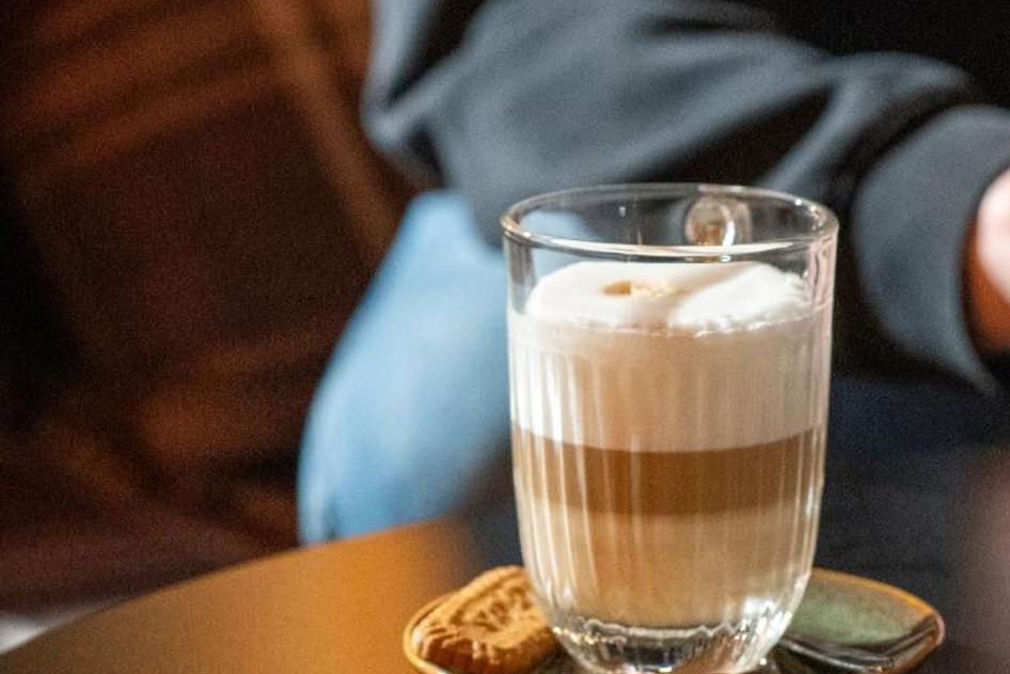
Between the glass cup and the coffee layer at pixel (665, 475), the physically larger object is the glass cup.
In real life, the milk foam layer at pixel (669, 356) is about eighty-three millimetres long.
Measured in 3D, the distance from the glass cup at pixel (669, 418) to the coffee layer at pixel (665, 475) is fifteen millimetres.
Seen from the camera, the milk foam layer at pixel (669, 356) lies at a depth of nine hundred forty-six millimetres.
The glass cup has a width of eighty-two millimetres.
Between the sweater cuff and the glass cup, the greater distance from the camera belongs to the sweater cuff.
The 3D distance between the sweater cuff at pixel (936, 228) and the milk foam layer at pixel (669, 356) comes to two hundred ninety millimetres.
